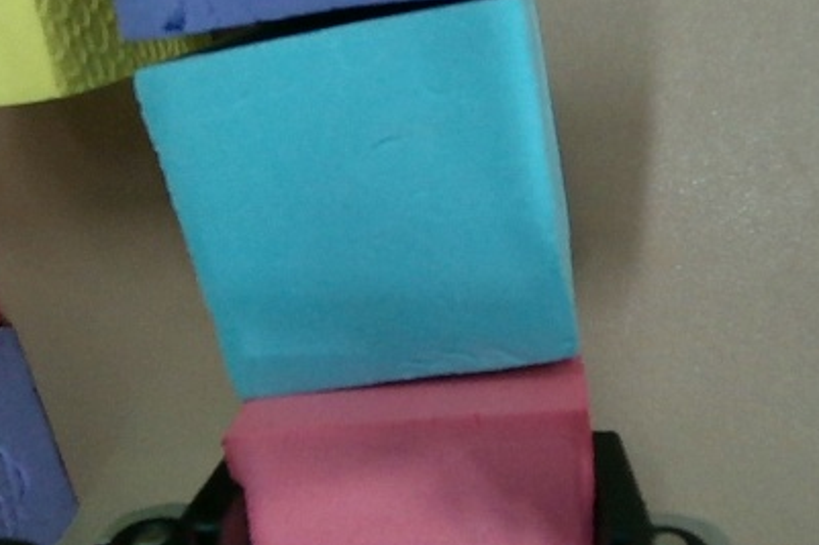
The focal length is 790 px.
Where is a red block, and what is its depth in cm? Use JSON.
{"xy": [423, 509], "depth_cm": 12.7}
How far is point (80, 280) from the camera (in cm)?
19.9
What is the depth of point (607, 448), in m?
0.15
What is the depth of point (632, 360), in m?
0.19
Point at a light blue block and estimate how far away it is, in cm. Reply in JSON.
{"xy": [364, 174], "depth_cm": 12.1}
